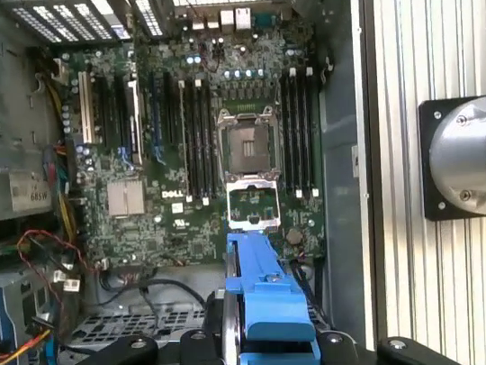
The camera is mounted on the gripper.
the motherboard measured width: 309 millimeters
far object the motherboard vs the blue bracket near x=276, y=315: the motherboard
